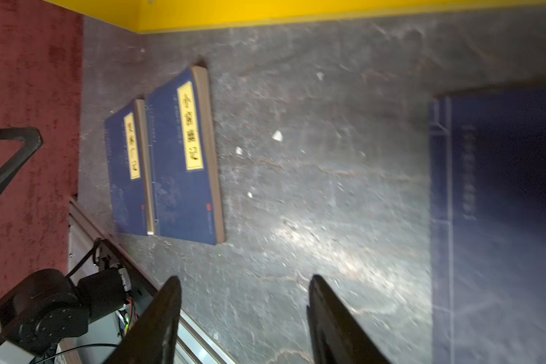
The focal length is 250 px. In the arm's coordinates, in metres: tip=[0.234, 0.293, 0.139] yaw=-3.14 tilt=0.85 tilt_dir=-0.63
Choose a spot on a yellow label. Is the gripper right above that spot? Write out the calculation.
Yellow label: pixel (188, 114)
Spot straight below the gripper: (348, 222)
Gap right in the picture ≈ -0.171 m
Gap up in the picture ≈ 0.090 m
Picture right, in the arm's axes = (cos(yaw), sin(yaw)) = (cos(-3.14), sin(-3.14)) = (-1.000, -0.002)
Picture up, in the arm's axes = (-sin(yaw), cos(yaw)) = (0.002, -1.000)
Move = gap right · picture right + gap up · picture up = -0.171 · (-1.000, -0.002) + 0.090 · (0.002, -1.000) = (0.171, -0.090) m
New position = tip + move = (0.234, 0.293) + (0.171, -0.090) = (0.405, 0.203) m
Distance to move = √(0.171² + (-0.090)²) = 0.193 m
Lined up (within 0.02 m)? 0.193 ≥ 0.02, so no
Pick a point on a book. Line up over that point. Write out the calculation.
Book: pixel (125, 126)
Spot straight below the gripper: (348, 222)
Gap right in the picture ≈ -0.330 m
Gap up in the picture ≈ 0.088 m
Picture right, in the arm's axes = (cos(yaw), sin(yaw)) = (cos(-3.14), sin(-3.14)) = (-1.000, -0.002)
Picture up, in the arm's axes = (-sin(yaw), cos(yaw)) = (0.002, -1.000)
Move = gap right · picture right + gap up · picture up = -0.330 · (-1.000, -0.002) + 0.088 · (0.002, -1.000) = (0.330, -0.087) m
New position = tip + move = (0.234, 0.293) + (0.330, -0.087) = (0.564, 0.206) m
Distance to move = √(0.330² + (-0.087)²) = 0.341 m
Lined up before moving (within 0.02 m)? 0.341 ≥ 0.02, so no
